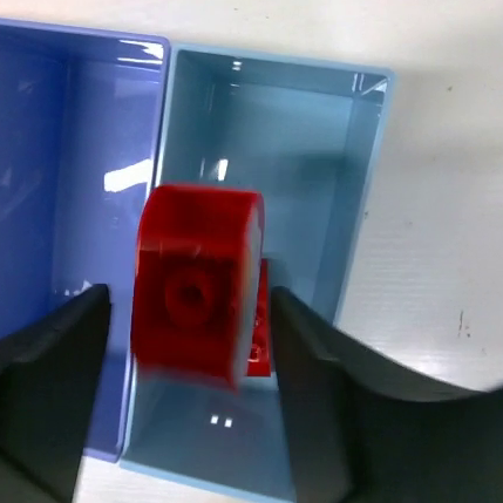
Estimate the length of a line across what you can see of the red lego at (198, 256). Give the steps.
Real size ≈ 5.6 cm
Edges: (189, 375), (204, 186)
Apparent size = √((204 − 189)² + (375 − 186)²) = 190 px
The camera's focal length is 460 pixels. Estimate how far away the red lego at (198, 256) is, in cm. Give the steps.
Distance = focal length × real size ÷ apparent size = 460 × 5.6 ÷ 190 = 13.6 cm
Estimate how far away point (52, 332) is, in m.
0.10
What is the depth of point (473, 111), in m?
0.21
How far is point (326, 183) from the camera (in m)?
0.22
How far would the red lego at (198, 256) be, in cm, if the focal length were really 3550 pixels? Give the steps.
Distance = focal length × real size ÷ apparent size = 3550 × 5.6 ÷ 190 = 104.6 cm
